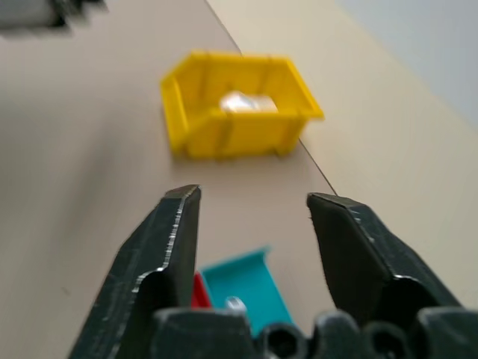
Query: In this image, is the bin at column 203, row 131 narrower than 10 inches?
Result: yes
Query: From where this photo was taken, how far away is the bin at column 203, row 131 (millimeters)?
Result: 302 millimeters
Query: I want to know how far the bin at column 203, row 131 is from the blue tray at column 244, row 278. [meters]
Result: 0.149 meters
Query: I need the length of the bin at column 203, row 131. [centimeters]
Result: 18.0 centimeters
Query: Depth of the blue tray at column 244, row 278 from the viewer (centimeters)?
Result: 26.8 centimeters
